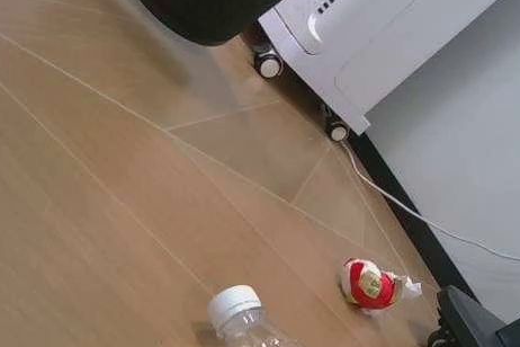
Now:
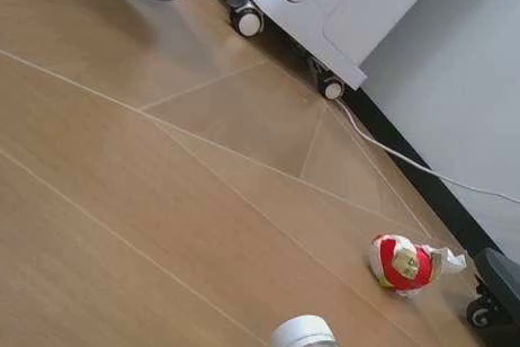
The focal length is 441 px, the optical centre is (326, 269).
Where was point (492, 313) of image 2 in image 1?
[449, 344]
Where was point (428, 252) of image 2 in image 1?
[391, 278]
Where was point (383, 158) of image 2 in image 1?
[377, 199]
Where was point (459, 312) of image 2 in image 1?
[421, 340]
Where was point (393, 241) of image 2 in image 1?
[361, 264]
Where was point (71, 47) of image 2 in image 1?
[120, 76]
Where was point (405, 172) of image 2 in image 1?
[397, 215]
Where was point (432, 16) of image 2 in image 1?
[437, 79]
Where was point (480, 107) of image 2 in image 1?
[470, 165]
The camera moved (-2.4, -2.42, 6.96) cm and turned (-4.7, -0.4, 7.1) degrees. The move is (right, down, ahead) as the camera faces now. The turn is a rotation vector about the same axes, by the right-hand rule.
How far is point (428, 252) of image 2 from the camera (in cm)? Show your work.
In image 1: (391, 278)
Lens distortion: small
Without the rotation = (391, 278) rotated by (4.7, 0.4, -7.1) degrees = (393, 234)
Parallax in x = 393 - 428 = -35 px
Pixels from centre = 393 - 326 = 67 px
Depth = (focal length * move right - pixels from centre * move ahead) / parallax = (441 * (-2.4) - 67 * 6.96) / (-35) = (-1058.4 - 466.32) / (-35) = -1524.72 / (-35) = 43.6 cm
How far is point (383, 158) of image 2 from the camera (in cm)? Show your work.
In image 1: (377, 199)
Lens distortion: small
Without the rotation = (377, 199) rotated by (4.7, 0.4, -7.1) degrees = (370, 155)
Parallax in x = 370 - 383 = -13 px
Pixels from centre = 370 - 326 = 44 px
Depth = (focal length * move right - pixels from centre * move ahead) / parallax = (441 * (-2.4) - 44 * 6.96) / (-13) = (-1058.4 - 306.24) / (-13) = -1364.64 / (-13) = 105.0 cm
